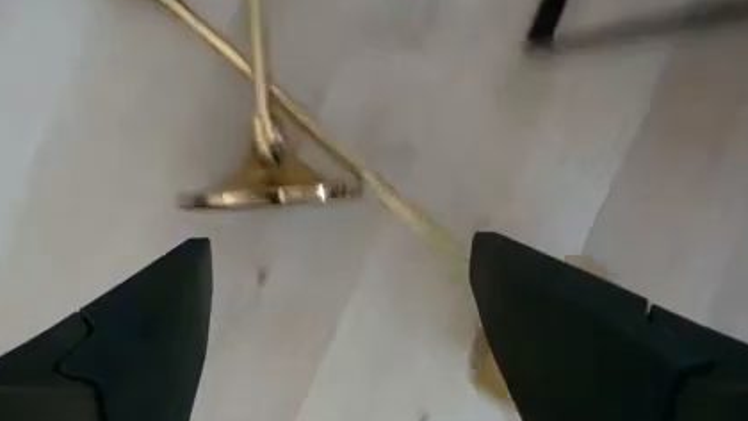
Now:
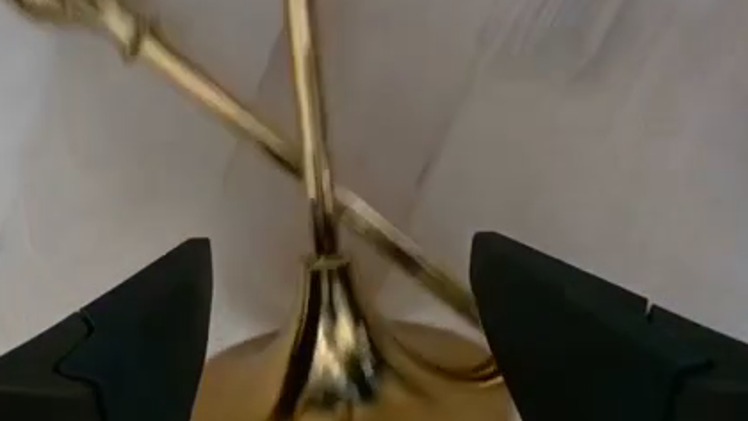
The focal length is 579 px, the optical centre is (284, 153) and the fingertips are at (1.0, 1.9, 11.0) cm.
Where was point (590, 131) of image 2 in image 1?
[410, 80]
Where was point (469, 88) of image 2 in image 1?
[346, 49]
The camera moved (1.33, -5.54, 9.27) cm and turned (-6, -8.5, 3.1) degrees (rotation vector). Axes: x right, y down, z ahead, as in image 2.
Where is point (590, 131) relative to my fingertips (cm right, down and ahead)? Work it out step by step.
Match in image 1: (410, 80)
Lens distortion: small
Without the rotation = (410, 80) rotated by (6, 8.5, -3.1) degrees = (501, 3)
Shift in y = 3 - 131 = -128 px
Pixels from centre = 3 - 153 = -150 px
Depth = (focal length * move down - pixels from centre * move ahead) / shift = (579 * (-5.54) - (-150) * 9.27) / (-128) = (-3207.66 - (-1390.5)) / (-128) = -1817.16 / (-128) = 14.2 cm
Right of the camera = (x - centre x) * depth / focal length = (590 - 284) * 14.2 / 579 = 7.5 cm
Down from the camera = (y - centre y) * depth / focal length = (131 - 153) * 14.2 / 579 = -0.5 cm
From the fingertips = (right, down, depth) - fingertips = (7.5, -0.5, 14.2) - (1.0, 1.9, 11.0) = (6.5, -2.4, 3.2) cm
Between the fingers? no
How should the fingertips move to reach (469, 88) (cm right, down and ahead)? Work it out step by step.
Match in image 1: (346, 49)
Lens distortion: small
Without the rotation = (346, 49) rotated by (6, 8.5, -3.1) degrees = (430, -25)
Shift in y = -25 - 88 = -113 px
Pixels from centre = -25 - 153 = -178 px
Depth = (focal length * move down - pixels from centre * move ahead) / shift = (579 * (-5.54) - (-178) * 9.27) / (-113) = (-3207.66 - (-1650.06)) / (-113) = -1557.6 / (-113) = 13.8 cm
Right of the camera = (x - centre x) * depth / focal length = (469 - 284) * 13.8 / 579 = 4.4 cm
Down from the camera = (y - centre y) * depth / focal length = (88 - 153) * 13.8 / 579 = -1.5 cm
From the fingertips = (right, down, depth) - fingertips = (4.4, -1.5, 13.8) - (1.0, 1.9, 11.0) = (3.4, -3.4, 2.8) cm
Between the fingers? no
